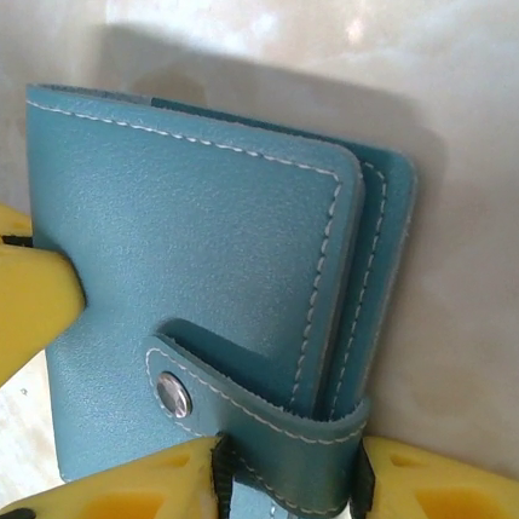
Input: Ignoring the half of the frame that the shiny silver snap is in, which half remains to look at, right or left?
Output: Right.
Input: Which way should the camera pan to push the shiny silver snap out of the frame as quickly as possible: left or right?
Output: Right.
